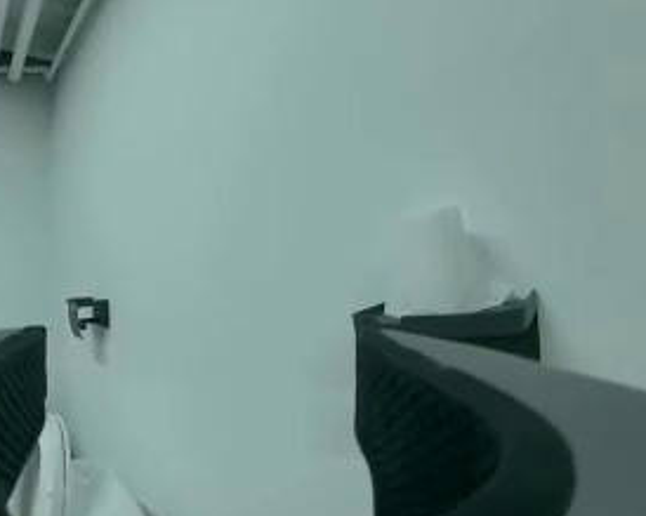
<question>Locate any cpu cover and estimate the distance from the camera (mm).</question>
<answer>I don't see the cpu cover anywhere in the frame.</answer>
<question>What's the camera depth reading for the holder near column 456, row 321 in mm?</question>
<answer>Looks like 336 mm.</answer>
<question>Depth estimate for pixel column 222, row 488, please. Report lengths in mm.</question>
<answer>Estimated at 683 mm.</answer>
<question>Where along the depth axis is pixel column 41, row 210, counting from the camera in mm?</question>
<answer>Maybe 1738 mm.</answer>
